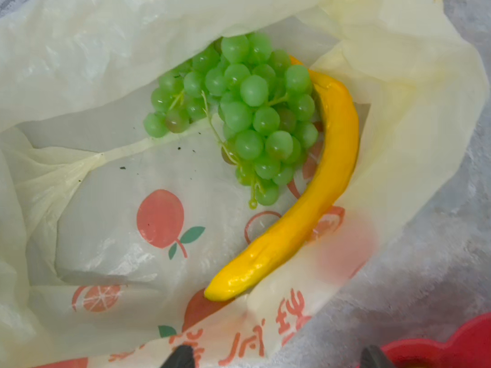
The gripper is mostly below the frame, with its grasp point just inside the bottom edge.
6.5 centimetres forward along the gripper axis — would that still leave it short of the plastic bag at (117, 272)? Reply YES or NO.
YES

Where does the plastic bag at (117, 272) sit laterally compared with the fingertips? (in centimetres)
left 13.1

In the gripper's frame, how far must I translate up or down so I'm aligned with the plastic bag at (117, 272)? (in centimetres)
down 7.5

